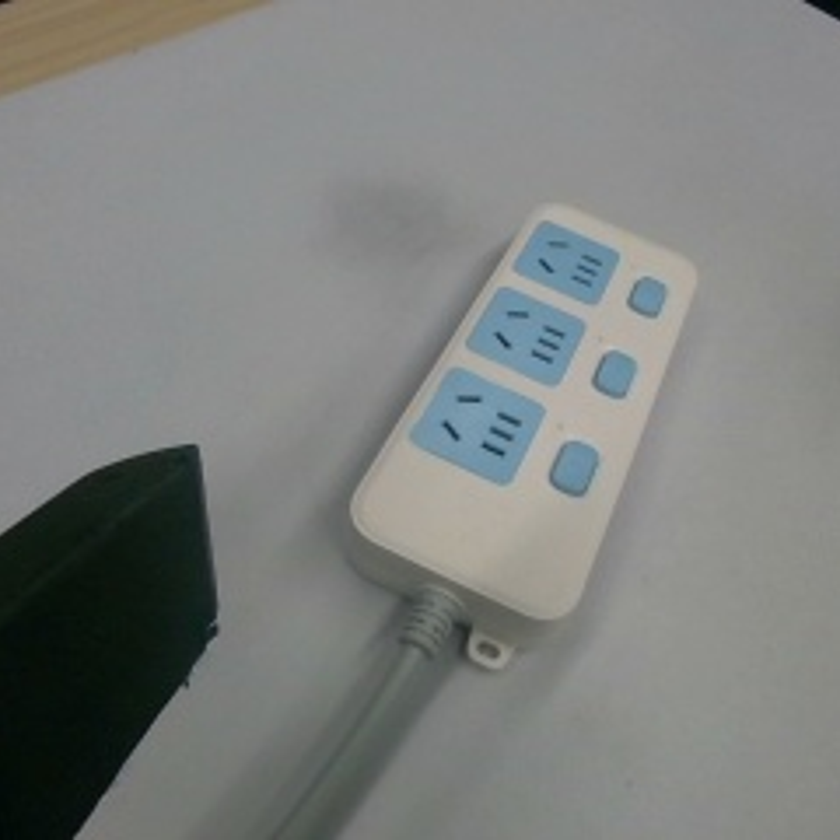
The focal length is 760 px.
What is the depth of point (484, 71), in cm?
39.7
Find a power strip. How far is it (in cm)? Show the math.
Position in the image: (523, 449)
Opposite edges: (424, 383), (622, 481)
Size in pixels = sqrt((622 - 424)^2 + (481 - 383)^2) = 221 px
Physical size: about 7.0 cm
Depth = focal length * physical size / size in pixels = 760 * 7.0 / 221 = 24.1 cm
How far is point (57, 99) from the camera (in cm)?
32.5
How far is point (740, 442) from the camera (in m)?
0.292
